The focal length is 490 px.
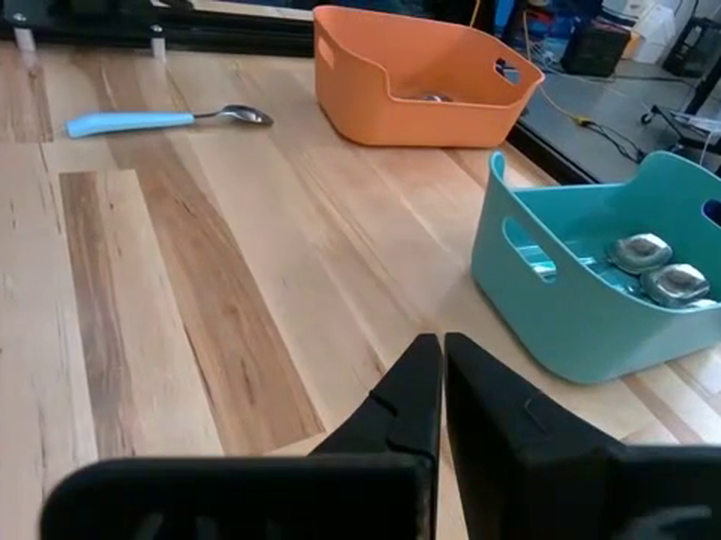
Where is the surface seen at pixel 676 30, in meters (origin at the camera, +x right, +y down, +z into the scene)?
(3.207, -2.435, 4.686)

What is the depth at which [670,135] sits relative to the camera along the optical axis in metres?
3.304

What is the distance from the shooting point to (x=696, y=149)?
9.990 feet

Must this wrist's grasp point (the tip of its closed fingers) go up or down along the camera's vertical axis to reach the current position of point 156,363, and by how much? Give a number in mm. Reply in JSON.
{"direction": "down", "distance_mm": 25}

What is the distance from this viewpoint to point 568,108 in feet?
10.873

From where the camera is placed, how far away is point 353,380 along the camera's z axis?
0.247 m

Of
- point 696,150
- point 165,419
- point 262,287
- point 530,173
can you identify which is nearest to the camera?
point 165,419

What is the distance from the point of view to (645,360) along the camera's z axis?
26.2cm

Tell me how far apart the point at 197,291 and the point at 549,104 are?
11.541 feet

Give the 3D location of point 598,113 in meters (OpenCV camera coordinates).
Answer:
(1.710, -1.128, 3.372)

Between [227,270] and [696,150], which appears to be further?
[696,150]

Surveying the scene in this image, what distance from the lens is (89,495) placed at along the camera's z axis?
37 millimetres

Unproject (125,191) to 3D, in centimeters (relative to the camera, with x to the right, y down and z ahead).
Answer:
(-15.1, -5.1, 32.4)

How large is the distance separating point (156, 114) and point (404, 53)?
0.266 metres

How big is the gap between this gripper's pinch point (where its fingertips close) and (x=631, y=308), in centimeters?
15.0

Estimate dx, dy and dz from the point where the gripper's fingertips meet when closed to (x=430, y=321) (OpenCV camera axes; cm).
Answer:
(2.3, 1.2, 18.1)

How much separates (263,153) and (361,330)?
19.2cm

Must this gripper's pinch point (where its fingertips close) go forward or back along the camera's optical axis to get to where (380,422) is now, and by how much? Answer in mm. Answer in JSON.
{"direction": "back", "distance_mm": 43}

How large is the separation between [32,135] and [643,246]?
1.474 feet

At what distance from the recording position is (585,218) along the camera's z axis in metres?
0.371

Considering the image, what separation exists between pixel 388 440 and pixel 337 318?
0.216m

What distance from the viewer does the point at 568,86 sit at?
3.702 m

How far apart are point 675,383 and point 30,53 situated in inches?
22.26

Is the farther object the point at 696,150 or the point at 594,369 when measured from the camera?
the point at 696,150

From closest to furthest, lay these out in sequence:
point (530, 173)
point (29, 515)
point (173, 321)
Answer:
point (29, 515) < point (173, 321) < point (530, 173)

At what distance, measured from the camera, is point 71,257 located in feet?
0.897

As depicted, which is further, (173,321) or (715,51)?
(715,51)
